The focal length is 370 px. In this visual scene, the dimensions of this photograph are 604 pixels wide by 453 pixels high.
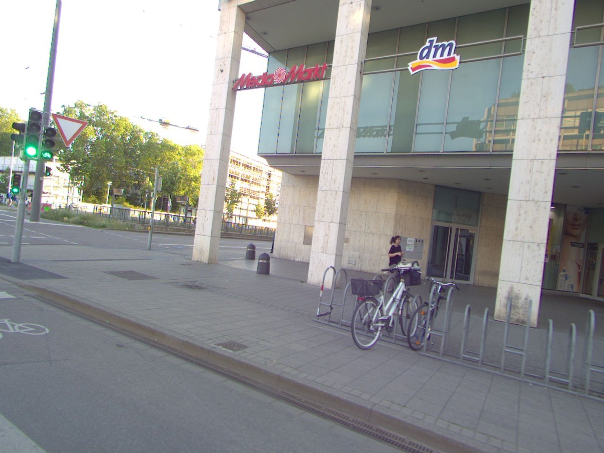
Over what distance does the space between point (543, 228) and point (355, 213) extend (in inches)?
370

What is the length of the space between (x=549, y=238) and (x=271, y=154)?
1118 cm

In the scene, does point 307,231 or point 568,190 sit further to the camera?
point 307,231

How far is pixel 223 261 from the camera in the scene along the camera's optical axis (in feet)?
50.3

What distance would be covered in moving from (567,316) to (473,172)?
5.30 metres

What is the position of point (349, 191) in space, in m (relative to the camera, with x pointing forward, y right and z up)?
(11.34, 1.45, 1.00)

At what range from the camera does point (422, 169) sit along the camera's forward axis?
545 inches

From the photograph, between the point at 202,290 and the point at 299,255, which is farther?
the point at 299,255

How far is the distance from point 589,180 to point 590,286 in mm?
8363

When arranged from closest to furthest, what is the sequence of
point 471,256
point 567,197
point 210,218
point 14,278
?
point 14,278
point 210,218
point 567,197
point 471,256

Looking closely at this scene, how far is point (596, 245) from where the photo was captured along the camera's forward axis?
18074mm

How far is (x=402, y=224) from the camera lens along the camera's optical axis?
54.1ft

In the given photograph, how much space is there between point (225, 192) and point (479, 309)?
30.5 feet

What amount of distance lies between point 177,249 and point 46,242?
6.47 m

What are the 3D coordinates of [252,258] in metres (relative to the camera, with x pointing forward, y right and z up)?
(16.88, -2.25, -1.40)

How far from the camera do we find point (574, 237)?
708 inches

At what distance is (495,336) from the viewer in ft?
23.8

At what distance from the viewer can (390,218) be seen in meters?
16.5

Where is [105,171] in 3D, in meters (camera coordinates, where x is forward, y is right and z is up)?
(75.52, -40.02, 10.61)

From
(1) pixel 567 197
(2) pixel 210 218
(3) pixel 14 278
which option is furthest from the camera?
(1) pixel 567 197

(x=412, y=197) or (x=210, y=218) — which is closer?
(x=210, y=218)

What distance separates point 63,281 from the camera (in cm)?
769

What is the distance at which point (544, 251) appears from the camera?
8.34 metres
